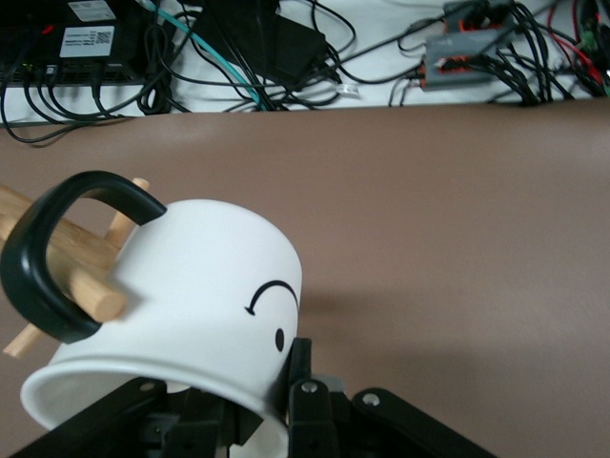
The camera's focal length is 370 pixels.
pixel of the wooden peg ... x=57, y=259
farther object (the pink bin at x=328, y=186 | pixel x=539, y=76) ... not in frame
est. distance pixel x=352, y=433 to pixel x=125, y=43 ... 60 cm
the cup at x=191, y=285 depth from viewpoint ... 13 cm
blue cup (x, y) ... no blue cup in view
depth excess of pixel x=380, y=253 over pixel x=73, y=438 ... 36 cm
